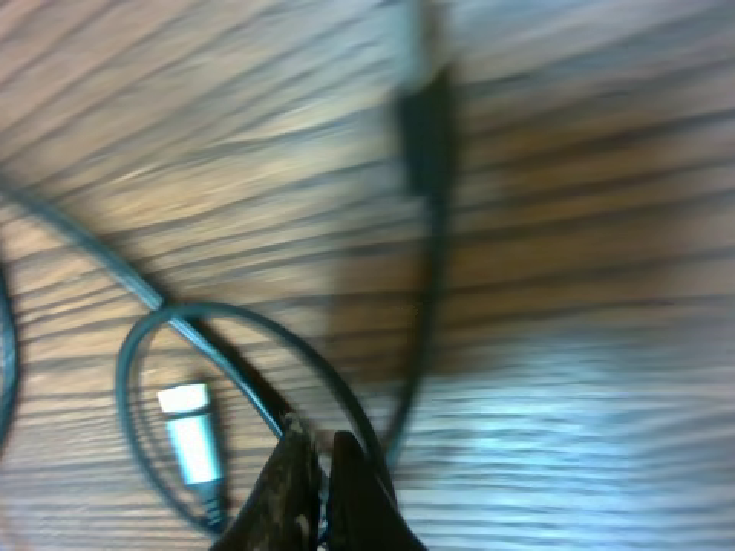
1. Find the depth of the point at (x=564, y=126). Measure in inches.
3.4 inches.
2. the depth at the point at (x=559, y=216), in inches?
3.6 inches.
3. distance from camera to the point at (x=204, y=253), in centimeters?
11.1 centimeters.
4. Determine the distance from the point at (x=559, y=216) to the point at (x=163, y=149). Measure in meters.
0.082 meters.
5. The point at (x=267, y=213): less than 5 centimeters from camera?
No.
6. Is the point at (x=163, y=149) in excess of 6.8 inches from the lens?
No.
